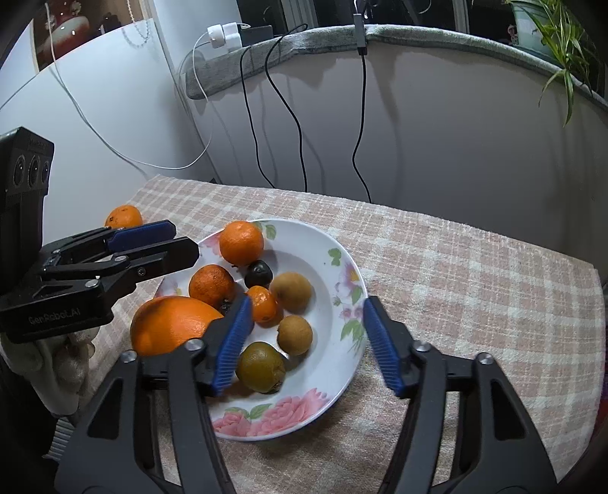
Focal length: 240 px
Input: Is the small brown round fruit @ (294, 338) narrow enough to fit between gripper fingers that open to 0.039 m?
Output: yes
Input: Pick the large orange @ (163, 323) as your reference: is the flowered white plate @ (319, 376) to the left or to the right in the frame?
Output: right
Input: In the frame, is the small brown round fruit @ (294, 338) to the right or to the left of the large orange @ (163, 323)?
Output: right
